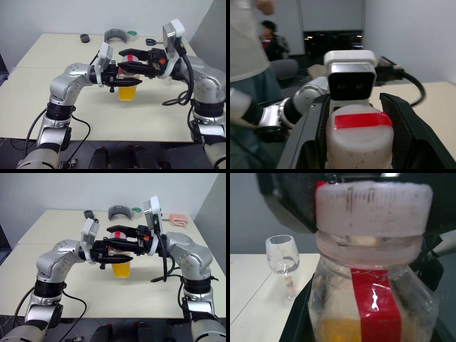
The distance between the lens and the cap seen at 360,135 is 7 centimetres.
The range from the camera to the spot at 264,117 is 29 centimetres.
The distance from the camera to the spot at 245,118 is 27 centimetres.
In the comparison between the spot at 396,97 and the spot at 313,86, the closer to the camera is the spot at 396,97.
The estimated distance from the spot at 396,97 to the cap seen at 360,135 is 3 centimetres.
